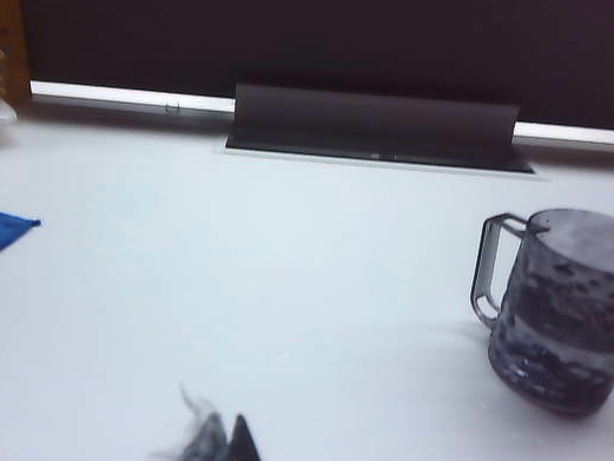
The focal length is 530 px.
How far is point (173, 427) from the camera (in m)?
0.29
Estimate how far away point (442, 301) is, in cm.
40.4
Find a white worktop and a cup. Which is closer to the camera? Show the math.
White worktop: at (244, 280), depth: about 41.0 cm
Cup: at (567, 309), depth: about 28.5 cm
Comparison: 28.5 < 41.0
Closer to the camera: cup
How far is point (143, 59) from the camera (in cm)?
71.5
